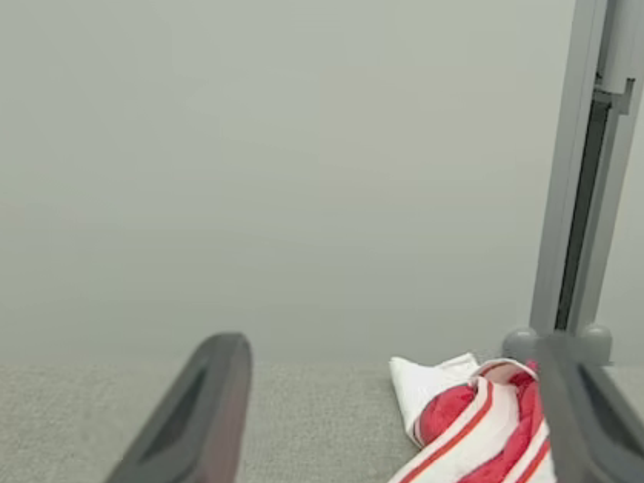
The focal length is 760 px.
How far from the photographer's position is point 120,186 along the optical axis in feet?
2.38

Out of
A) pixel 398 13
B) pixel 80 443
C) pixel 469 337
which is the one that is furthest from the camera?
pixel 469 337

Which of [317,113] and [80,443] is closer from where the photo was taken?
[80,443]

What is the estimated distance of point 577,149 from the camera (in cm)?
71.4

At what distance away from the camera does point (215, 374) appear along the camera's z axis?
0.09 metres

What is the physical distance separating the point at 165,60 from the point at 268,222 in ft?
0.55

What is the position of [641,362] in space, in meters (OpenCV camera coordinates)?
(0.355, 0.134, 0.798)

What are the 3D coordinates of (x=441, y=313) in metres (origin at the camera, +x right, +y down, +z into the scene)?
(0.123, 0.074, 0.765)

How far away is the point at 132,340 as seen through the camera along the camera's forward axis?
30.55 inches

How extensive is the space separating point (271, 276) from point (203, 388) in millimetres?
664

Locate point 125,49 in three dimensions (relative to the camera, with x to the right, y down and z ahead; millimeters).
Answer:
(-167, -163, 689)

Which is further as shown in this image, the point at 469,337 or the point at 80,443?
the point at 469,337

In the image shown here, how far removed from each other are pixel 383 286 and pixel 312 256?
0.08m

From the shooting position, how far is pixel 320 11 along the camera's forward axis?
26.62 inches

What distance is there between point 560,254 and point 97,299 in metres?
0.46

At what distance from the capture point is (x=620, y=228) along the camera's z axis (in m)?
0.75

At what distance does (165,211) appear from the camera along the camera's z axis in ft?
2.41

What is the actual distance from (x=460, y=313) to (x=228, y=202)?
25.6cm

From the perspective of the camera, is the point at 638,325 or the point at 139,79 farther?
the point at 638,325

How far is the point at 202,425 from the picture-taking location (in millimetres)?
85

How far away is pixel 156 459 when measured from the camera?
3.18 inches

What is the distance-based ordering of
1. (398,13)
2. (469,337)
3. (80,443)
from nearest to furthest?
1. (80,443)
2. (398,13)
3. (469,337)

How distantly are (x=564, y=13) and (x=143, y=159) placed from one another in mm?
403
